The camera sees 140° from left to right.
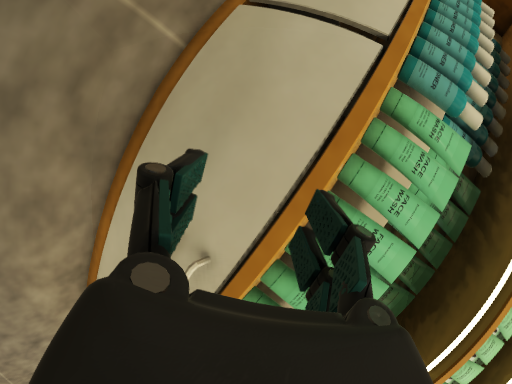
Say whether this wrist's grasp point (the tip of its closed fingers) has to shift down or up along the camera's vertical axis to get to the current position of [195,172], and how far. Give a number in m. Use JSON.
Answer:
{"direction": "up", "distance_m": 0.024}

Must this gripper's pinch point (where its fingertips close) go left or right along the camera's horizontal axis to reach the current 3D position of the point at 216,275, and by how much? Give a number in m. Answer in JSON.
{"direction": "left", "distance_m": 0.053}

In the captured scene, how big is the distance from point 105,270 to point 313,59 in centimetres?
60.0

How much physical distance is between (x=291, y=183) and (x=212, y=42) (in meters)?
0.29

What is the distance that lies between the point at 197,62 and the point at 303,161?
25.7cm

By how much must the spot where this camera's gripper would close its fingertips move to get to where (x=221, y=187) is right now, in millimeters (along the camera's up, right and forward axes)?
(20, -44, 150)

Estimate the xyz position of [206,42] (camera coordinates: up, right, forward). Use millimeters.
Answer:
(271, -90, 306)

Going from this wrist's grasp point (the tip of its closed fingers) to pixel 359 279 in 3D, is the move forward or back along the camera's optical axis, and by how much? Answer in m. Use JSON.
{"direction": "back", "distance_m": 0.071}

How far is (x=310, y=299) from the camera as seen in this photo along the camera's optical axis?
10.3 cm

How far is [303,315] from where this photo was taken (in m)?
0.04

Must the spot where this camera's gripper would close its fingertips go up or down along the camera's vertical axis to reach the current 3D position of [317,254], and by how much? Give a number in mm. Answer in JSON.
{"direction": "down", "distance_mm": 24}

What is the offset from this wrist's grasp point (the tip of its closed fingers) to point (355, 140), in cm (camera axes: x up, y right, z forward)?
(7.2, 11.5, 8.5)

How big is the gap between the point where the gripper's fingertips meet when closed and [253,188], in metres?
0.13

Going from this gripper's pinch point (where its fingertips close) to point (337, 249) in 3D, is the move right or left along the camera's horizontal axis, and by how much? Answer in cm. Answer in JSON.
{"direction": "right", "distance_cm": 4.4}

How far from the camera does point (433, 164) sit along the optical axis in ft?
0.73

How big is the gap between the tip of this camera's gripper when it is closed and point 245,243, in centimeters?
14.4

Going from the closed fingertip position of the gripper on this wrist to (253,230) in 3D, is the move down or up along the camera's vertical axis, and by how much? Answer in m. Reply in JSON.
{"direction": "down", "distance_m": 0.034}

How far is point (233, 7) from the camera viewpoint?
30.3 centimetres

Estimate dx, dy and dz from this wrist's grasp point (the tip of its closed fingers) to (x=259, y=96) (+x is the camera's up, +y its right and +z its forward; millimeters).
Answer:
(143, 7, 135)

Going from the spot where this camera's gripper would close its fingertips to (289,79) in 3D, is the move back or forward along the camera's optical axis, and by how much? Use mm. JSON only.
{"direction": "forward", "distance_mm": 120}
